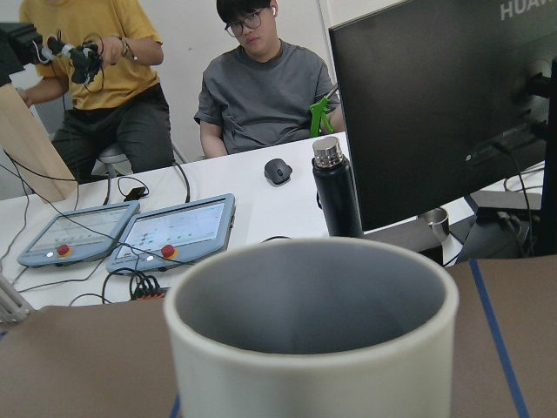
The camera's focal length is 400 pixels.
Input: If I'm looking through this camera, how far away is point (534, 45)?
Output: Somewhere near 52.6 centimeters.
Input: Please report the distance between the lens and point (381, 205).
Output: Roughly 60.6 centimeters.
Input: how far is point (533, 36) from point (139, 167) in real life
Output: Around 132.5 centimeters.
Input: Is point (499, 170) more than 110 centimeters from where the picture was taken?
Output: No.
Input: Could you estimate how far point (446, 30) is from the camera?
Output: Depth: 48.0 centimeters.
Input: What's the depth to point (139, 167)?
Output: About 152.5 centimeters.
